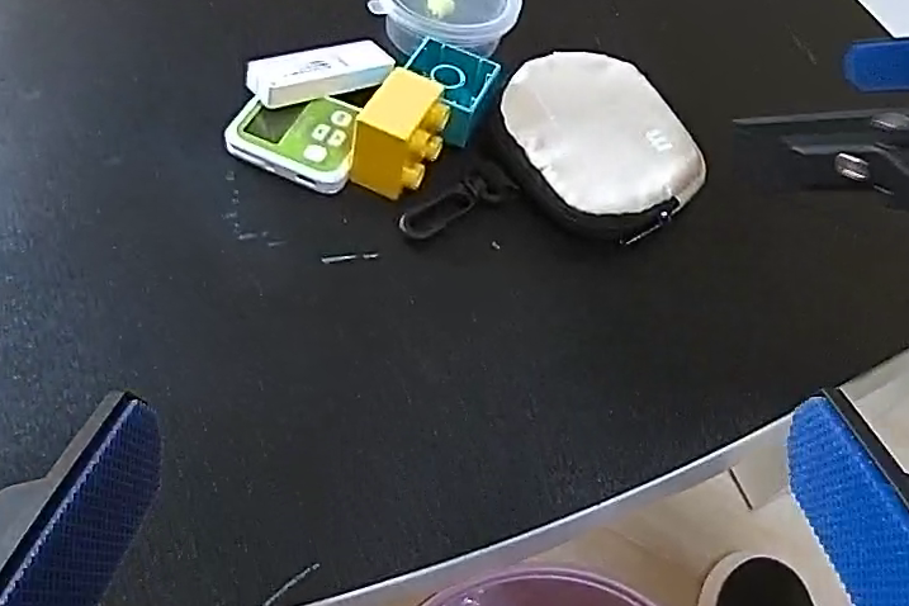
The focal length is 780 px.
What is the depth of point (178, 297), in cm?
22.9
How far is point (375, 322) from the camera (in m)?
0.238
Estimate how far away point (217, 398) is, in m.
0.210
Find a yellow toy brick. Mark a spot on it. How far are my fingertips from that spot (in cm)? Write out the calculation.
Where the fingertips would meet: pixel (474, 395), depth ≈ 13.1 cm
Yellow toy brick: pixel (399, 128), depth ≈ 25.1 cm
Ahead = object depth − fingertip depth = 25.1 − 13.1 = 12.0 cm
Right of the fingertips ≈ -2.4 cm
Down from the fingertips ≈ -5.5 cm
Total distance = √(ahead² + right² + down²) = √(12.0² + (-2.4)² + (-5.5)²) = 13.4 cm
